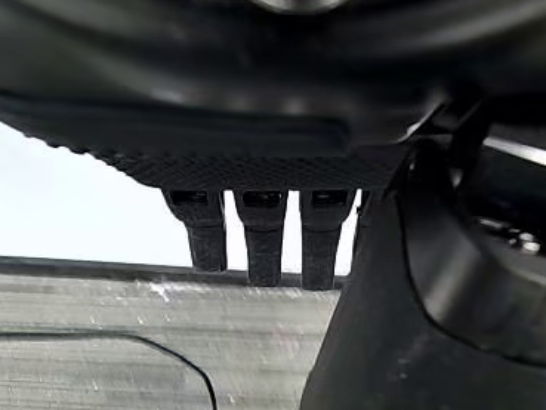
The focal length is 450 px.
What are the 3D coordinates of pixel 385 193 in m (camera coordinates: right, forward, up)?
(0.016, 0.066, 0.002)

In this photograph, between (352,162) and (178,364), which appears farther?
(178,364)

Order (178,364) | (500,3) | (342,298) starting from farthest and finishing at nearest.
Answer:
(178,364), (342,298), (500,3)

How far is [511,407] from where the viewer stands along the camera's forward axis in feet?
0.185

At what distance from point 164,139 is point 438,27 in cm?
3.6

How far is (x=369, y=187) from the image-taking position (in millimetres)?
83

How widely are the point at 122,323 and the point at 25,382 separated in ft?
0.539

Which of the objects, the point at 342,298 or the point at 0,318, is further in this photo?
the point at 0,318

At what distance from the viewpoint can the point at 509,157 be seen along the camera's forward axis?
0.055 m

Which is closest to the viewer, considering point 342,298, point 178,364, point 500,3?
point 500,3

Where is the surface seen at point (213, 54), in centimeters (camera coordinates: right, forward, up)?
(-0.6, 5.3, 1.6)

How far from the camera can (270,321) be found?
64.5cm

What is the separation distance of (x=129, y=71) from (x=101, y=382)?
2.260ft

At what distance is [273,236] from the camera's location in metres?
0.152

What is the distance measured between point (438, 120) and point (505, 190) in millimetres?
12

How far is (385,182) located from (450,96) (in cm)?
2.6

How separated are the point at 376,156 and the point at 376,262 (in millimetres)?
20

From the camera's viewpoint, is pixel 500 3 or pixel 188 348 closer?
pixel 500 3

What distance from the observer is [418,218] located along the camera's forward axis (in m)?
0.058

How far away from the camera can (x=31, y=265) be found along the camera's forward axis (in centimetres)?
70.8

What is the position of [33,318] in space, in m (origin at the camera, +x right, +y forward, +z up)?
(-0.364, 0.676, -0.174)

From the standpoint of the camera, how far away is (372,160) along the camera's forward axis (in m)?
0.076

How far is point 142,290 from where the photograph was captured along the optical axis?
67.5 centimetres
